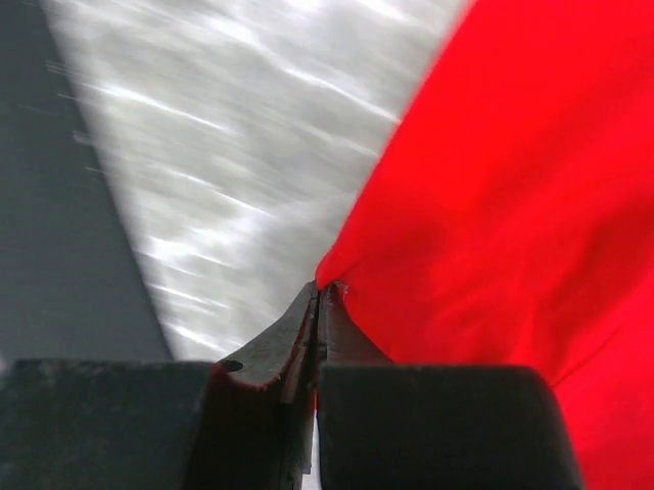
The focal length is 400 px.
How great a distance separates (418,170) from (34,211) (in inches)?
6.78

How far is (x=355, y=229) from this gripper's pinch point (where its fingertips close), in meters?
0.028

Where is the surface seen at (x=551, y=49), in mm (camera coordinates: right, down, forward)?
(66, -59, 121)

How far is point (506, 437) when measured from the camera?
30 millimetres

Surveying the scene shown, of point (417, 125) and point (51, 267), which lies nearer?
point (417, 125)

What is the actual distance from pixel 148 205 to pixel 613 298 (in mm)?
190

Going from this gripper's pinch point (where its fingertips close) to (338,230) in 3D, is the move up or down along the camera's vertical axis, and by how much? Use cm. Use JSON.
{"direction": "up", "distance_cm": 2.4}

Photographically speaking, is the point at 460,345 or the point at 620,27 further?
the point at 460,345

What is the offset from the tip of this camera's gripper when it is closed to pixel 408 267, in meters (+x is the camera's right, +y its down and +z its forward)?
(0.034, -0.008, 0.011)

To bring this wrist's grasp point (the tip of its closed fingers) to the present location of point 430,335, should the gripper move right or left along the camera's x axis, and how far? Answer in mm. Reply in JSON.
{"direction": "right", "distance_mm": 46}

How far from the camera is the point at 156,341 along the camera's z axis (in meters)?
0.208

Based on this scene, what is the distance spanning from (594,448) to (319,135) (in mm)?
190

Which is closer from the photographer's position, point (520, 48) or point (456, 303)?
point (520, 48)

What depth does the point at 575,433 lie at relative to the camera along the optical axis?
18.4cm

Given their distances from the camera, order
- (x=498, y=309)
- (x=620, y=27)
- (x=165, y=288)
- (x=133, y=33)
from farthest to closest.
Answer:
(x=165, y=288) > (x=498, y=309) > (x=133, y=33) > (x=620, y=27)

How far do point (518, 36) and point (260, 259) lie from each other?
126mm

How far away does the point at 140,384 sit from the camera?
33mm

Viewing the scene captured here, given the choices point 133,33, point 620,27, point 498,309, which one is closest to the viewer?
point 620,27

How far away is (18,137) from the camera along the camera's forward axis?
0.166 m

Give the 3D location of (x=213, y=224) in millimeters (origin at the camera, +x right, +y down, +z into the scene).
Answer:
(-52, -8, 171)

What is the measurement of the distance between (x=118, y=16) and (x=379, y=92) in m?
0.096

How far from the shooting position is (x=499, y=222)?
0.146 meters

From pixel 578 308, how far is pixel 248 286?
13.7 cm

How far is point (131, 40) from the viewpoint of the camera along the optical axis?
14.3cm

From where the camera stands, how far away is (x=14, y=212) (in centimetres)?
18.4

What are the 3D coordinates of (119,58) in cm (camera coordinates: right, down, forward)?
(-8.0, -6.8, 14.6)

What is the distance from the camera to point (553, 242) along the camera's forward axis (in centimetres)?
14.6
